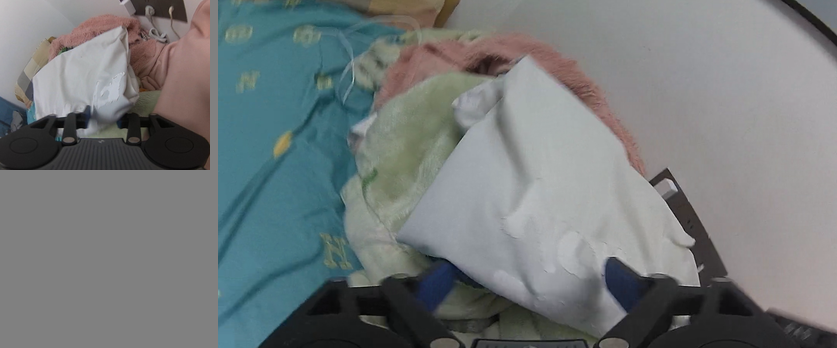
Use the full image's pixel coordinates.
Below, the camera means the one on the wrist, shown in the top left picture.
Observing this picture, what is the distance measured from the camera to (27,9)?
75.9 cm

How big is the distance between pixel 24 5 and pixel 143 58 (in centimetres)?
129.9

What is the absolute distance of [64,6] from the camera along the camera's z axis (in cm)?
76.0

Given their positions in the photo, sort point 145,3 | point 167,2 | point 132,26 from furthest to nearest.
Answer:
1. point 132,26
2. point 145,3
3. point 167,2

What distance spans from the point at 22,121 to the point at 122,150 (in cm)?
143.8

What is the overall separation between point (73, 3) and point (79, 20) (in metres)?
0.265

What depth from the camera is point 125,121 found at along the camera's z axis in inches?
3.60

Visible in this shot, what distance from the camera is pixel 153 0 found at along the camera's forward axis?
240mm

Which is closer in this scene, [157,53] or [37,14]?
[157,53]

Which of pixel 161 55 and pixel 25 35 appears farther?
pixel 25 35

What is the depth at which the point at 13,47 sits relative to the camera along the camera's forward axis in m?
0.871

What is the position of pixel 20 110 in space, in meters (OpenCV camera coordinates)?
(-1.166, 0.370, 1.198)

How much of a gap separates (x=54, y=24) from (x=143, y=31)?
3.504 ft

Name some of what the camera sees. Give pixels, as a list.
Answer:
- pink sleeve (190,78)

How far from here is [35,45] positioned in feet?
3.313

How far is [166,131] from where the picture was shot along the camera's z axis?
0.061m

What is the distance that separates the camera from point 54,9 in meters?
0.928

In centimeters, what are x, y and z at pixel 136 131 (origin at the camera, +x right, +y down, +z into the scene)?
(2.1, 3.1, 6.7)
